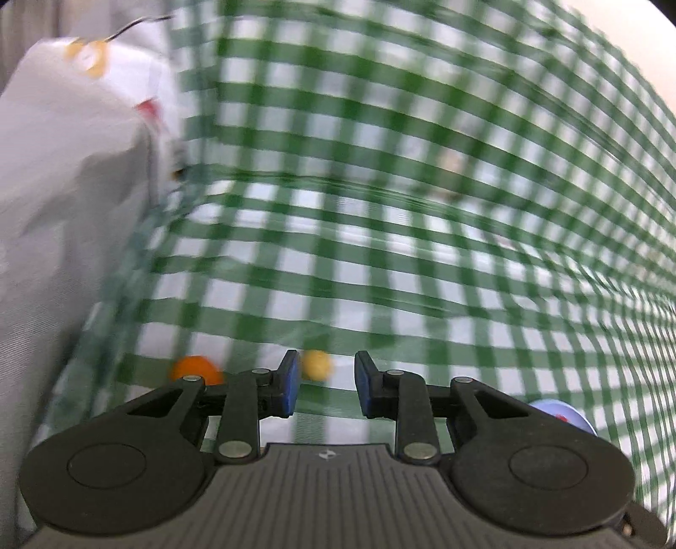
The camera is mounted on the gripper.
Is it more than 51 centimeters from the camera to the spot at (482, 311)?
No
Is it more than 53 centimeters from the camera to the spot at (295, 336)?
No
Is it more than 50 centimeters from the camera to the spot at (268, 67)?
No
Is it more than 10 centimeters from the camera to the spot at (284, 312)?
Yes
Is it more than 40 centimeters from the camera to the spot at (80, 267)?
No
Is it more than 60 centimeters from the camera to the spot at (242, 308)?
No
